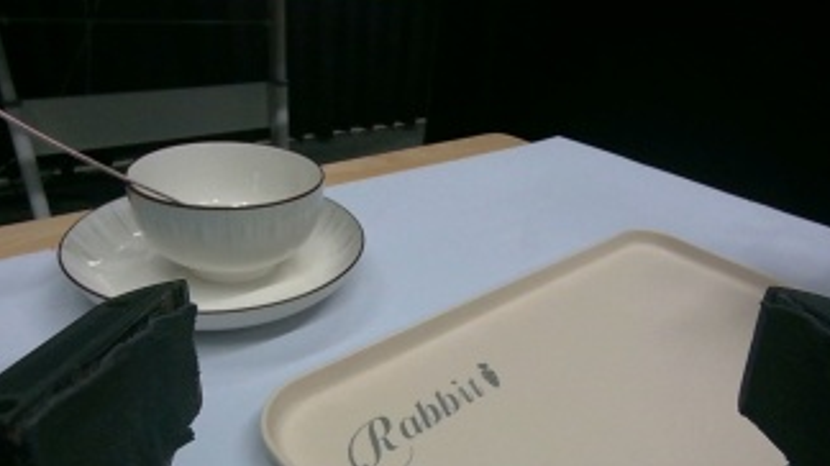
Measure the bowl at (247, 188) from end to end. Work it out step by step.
True size ≈ 10.0 cm
Endpoints: (134, 212), (318, 212)
Size in the image = 318 - 134 = 184 px
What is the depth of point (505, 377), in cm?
30.5
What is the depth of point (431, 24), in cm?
268.8
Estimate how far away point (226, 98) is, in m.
1.773
